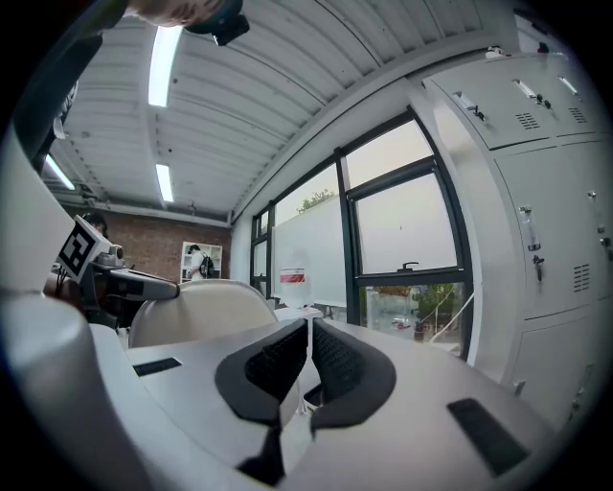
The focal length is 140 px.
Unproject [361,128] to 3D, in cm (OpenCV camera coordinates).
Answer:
(58.6, -133.5, 132.8)

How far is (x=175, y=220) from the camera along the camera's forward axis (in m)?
2.964

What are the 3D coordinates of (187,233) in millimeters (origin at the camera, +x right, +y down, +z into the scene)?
(-3212, -339, 3120)

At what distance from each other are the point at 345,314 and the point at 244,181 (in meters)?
2.875

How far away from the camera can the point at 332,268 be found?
5.264ft

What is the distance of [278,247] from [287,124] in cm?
192.1

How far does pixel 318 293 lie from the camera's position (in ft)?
5.690

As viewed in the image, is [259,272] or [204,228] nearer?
[259,272]

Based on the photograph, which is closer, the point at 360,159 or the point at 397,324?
the point at 397,324

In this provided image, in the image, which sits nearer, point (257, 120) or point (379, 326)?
point (379, 326)

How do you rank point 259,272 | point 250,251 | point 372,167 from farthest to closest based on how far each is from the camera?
point 250,251 > point 259,272 > point 372,167

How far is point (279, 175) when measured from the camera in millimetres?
2142

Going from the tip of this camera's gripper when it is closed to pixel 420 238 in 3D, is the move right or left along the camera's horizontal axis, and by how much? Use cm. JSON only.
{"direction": "right", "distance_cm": 86.3}

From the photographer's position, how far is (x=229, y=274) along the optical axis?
359.7 centimetres

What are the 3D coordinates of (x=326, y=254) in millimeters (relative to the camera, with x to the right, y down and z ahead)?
(192, 97, 1698)

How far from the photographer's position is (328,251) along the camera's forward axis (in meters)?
1.681

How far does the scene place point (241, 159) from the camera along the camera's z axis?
80.68 inches

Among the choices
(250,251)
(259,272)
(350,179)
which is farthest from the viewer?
(250,251)

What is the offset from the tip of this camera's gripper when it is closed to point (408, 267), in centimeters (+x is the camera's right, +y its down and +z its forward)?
(79.1, 11.1, 91.2)

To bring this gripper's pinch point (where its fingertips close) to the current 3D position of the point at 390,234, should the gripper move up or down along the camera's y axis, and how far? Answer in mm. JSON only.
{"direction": "up", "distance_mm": 156}

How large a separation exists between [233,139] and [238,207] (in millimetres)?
1989

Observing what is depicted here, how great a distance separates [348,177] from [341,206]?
15.38 inches

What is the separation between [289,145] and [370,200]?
1.360m

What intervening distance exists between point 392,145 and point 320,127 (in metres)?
0.834

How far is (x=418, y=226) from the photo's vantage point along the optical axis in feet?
3.224

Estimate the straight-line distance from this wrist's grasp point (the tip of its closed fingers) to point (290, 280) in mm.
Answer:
980

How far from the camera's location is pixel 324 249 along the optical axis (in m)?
1.727
